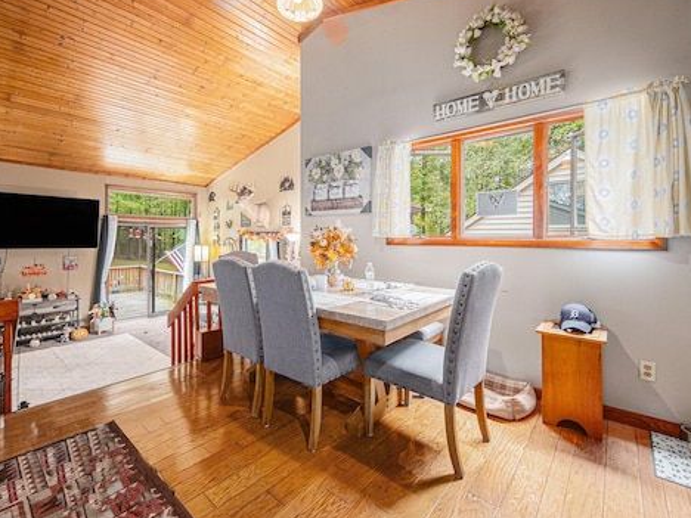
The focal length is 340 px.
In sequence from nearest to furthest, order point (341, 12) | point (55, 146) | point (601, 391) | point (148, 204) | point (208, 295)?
point (601, 391)
point (208, 295)
point (341, 12)
point (55, 146)
point (148, 204)

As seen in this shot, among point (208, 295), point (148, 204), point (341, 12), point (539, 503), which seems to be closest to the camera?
point (539, 503)

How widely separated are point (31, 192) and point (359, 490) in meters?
6.36

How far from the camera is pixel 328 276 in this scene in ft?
9.13

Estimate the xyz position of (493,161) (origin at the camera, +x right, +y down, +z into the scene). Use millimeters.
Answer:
(1157, -778, 2781)

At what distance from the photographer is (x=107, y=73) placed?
136 inches

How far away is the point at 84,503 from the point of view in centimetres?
148

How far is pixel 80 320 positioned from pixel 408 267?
579cm

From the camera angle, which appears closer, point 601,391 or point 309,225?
point 601,391

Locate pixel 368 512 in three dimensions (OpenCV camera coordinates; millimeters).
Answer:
(89, 1090, 1528)

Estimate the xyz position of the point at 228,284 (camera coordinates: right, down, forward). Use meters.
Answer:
(-0.79, 0.16, 2.23)

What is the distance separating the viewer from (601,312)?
2.33 metres

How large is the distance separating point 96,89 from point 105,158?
187 centimetres

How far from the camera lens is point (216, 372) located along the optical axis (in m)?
2.96

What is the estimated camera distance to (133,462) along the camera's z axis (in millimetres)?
1770

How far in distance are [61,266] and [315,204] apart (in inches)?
191

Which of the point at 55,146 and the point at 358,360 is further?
the point at 55,146

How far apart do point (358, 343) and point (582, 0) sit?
8.84 ft

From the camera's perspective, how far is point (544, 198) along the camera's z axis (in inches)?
100

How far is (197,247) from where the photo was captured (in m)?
6.74

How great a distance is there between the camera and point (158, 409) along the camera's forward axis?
232cm

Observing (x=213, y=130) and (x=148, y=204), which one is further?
(x=148, y=204)

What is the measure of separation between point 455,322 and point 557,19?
89.9 inches
